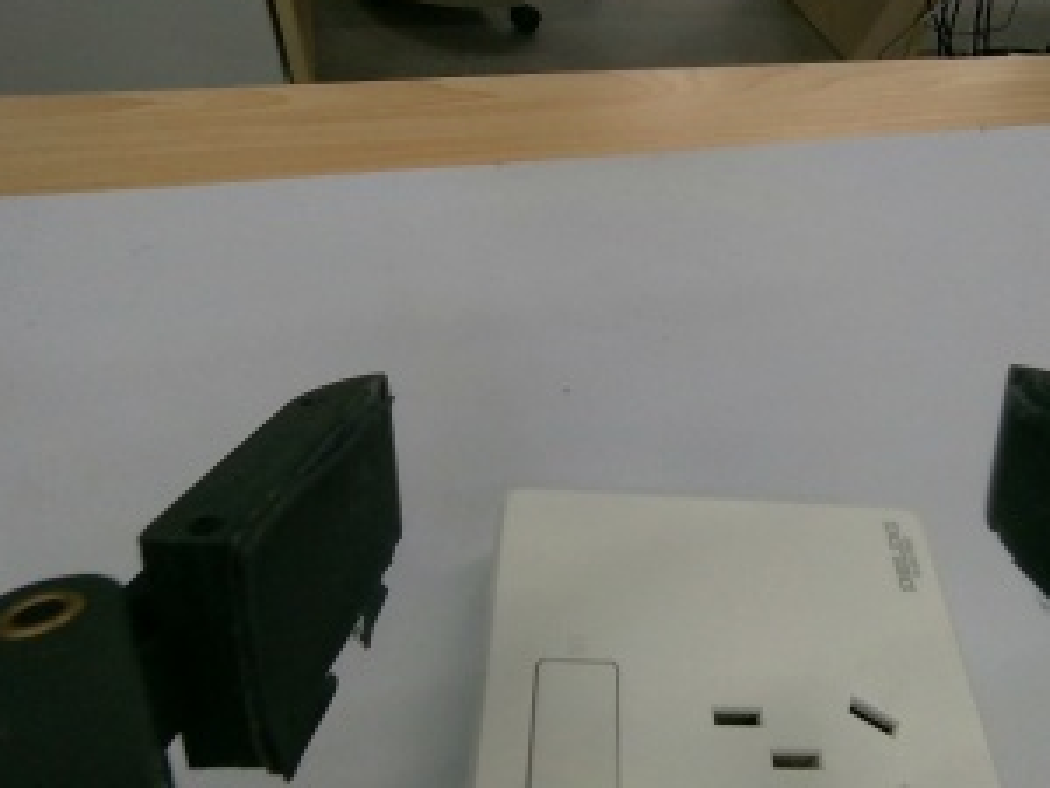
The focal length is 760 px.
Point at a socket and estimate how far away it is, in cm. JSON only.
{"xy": [733, 667], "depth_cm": 13.0}
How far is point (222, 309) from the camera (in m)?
0.202
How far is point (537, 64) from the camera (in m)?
1.544
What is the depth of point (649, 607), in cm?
13.5
